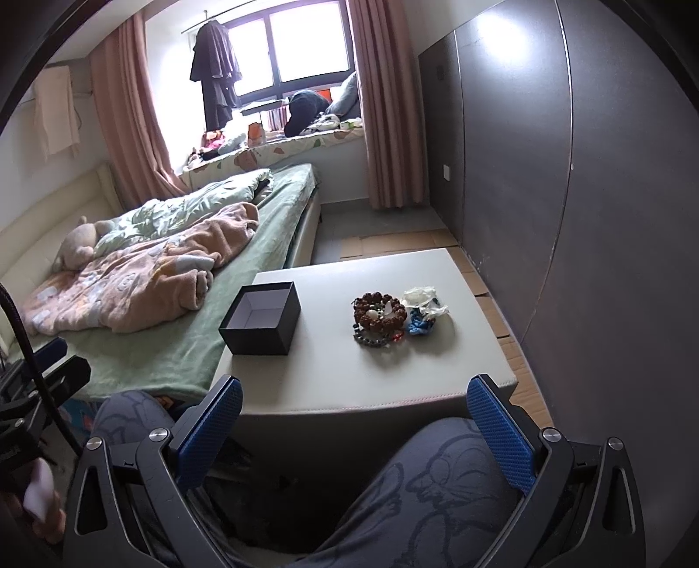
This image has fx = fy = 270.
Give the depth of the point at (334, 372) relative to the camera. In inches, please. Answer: Maybe 14.2 inches.
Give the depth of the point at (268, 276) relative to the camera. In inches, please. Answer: Maybe 22.9 inches.
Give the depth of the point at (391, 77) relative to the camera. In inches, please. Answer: Maybe 48.8 inches.
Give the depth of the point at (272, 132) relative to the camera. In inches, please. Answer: Maybe 80.4 inches.
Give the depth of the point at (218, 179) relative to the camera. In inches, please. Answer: Maybe 68.5 inches.
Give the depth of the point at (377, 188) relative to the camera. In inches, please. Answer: Maybe 68.0 inches.
